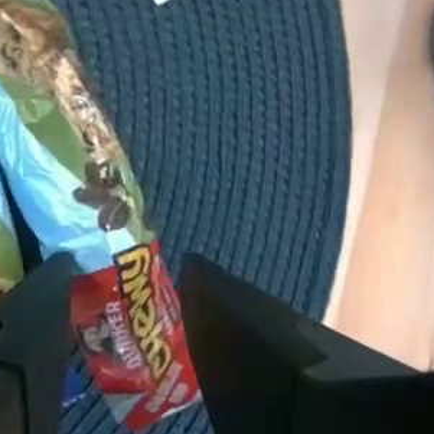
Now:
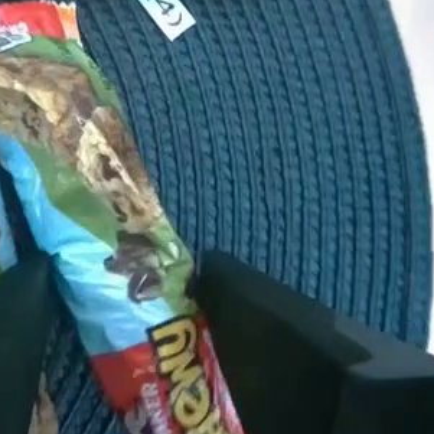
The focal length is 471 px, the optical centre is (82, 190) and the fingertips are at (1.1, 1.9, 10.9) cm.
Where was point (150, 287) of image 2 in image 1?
[116, 217]
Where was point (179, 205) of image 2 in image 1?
[148, 150]
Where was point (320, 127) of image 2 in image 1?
[272, 99]
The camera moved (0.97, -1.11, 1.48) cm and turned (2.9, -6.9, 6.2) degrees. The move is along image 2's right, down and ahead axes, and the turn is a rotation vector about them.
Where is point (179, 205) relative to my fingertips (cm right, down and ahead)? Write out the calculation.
Same point in image 1: (148, 150)
Lens distortion: small
With the camera's turn undone = (148, 150) rotated by (-2.9, 6.9, -6.2) degrees = (203, 163)
Disparity in y = 163 - 205 = -42 px
Pixels from centre = 163 - 190 = -27 px
Depth = (focal length · move down - pixels from centre · move ahead) / disparity = (471 · (-1.11) - (-27) · 1.48) / (-42) = (-522.81 - (-39.96)) / (-42) = -482.85 / (-42) = 11.5 cm
Right of the camera = (x - centre x) · depth / focal length = (179 - 82) · 11.5 / 471 = 2.4 cm
Down from the camera = (y - centre y) · depth / focal length = (205 - 190) · 11.5 / 471 = 0.4 cm
Offset = (right, down, depth) - fingertips = (2.4, 0.4, 11.5) - (1.1, 1.9, 10.9) = (1.3, -1.5, 0.6) cm
Between the fingers? maybe
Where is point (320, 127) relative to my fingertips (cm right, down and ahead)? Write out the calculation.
Same point in image 1: (272, 99)
Lens distortion: small
With the camera's turn undone = (272, 99) rotated by (-2.9, 6.9, -6.2) degrees = (329, 95)
Disparity in y = 95 - 127 = -32 px
Pixels from centre = 95 - 190 = -95 px
Depth = (focal length · move down - pixels from centre · move ahead) / disparity = (471 · (-1.11) - (-95) · 1.48) / (-32) = (-522.81 - (-140.6)) / (-32) = -382.21 / (-32) = 11.9 cm
Right of the camera = (x - centre x) · depth / focal length = (320 - 82) · 11.9 / 471 = 6.0 cm
Down from the camera = (y - centre y) · depth / focal length = (127 - 190) · 11.9 / 471 = -1.6 cm
Offset = (right, down, depth) - fingertips = (6.0, -1.6, 11.9) - (1.1, 1.9, 10.9) = (4.9, -3.5, 1.0) cm
Between the fingers? no
